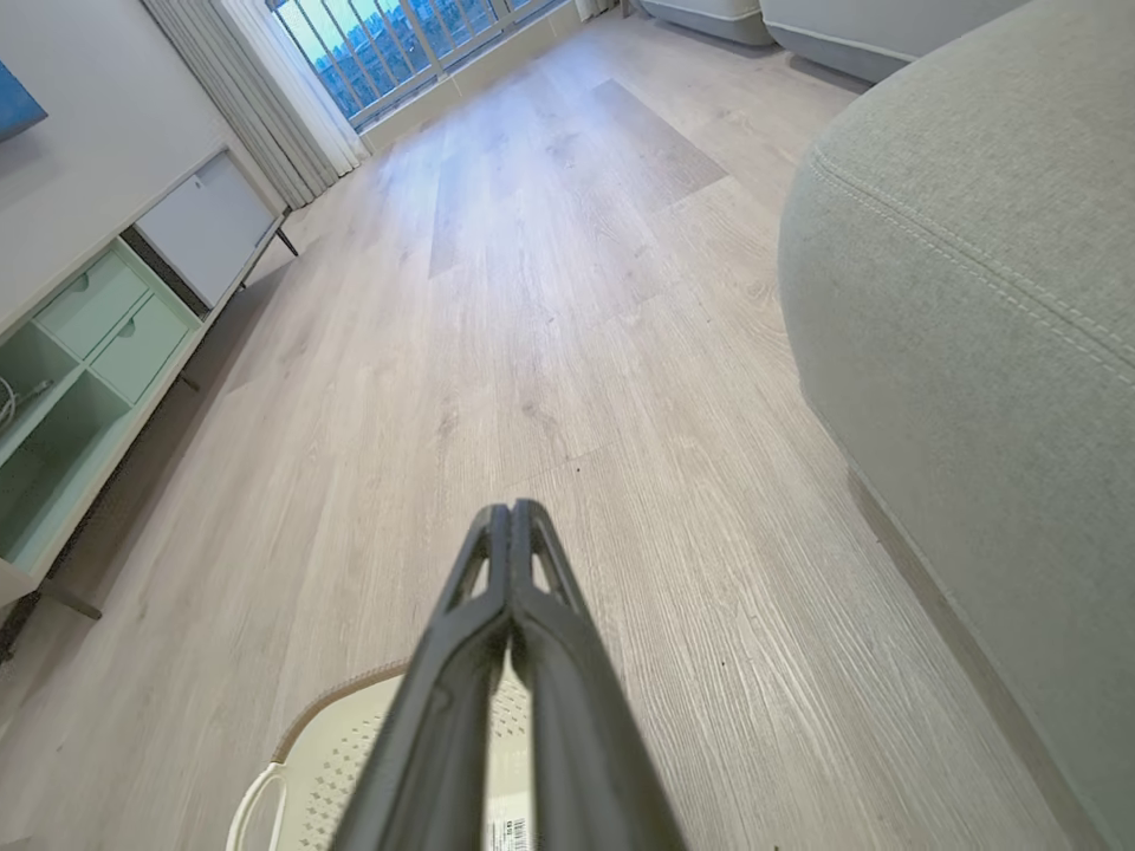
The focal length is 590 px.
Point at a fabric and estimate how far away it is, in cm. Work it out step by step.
Position in the image: (252, 80)
Opposite edges: (218, 106), (291, 54)
Span in pixels = sqrt((291 - 218)^2 + (106 - 54)^2) = 90 px
True span ≈ 51.2 cm
Depth = focal length * true span / span in pixels = 590 * 51.2 / 90 = 335.6 cm
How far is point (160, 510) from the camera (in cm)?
148.3
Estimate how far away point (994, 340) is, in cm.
24.7
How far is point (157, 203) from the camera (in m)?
1.88
